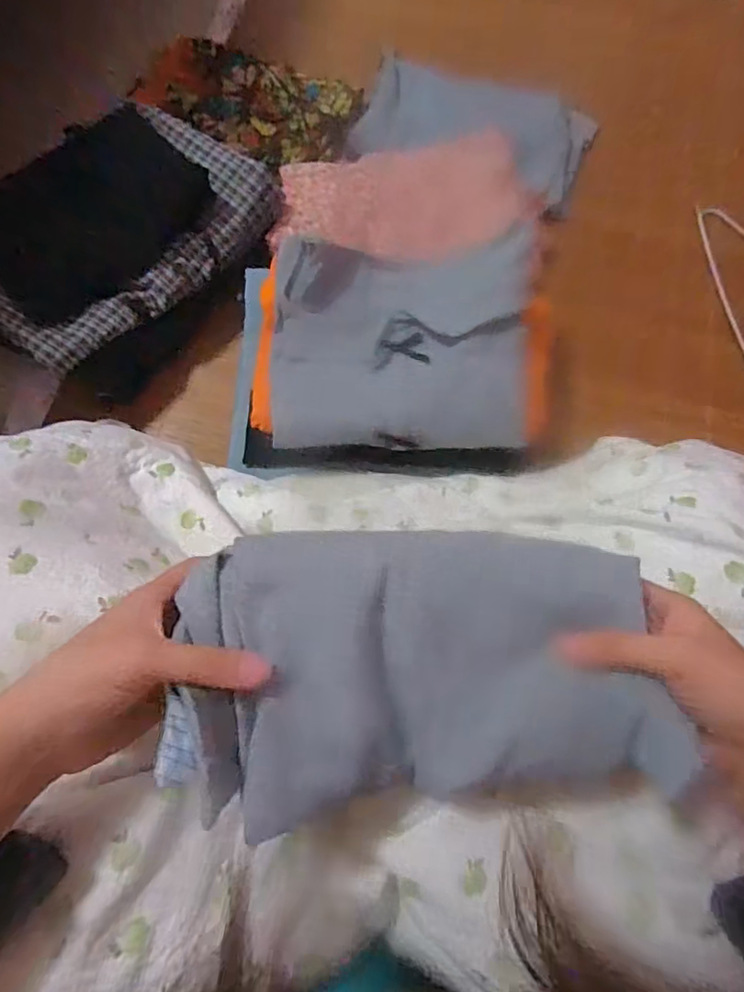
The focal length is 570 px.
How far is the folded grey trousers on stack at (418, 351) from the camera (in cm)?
53.3
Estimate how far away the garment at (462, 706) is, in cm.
30.3
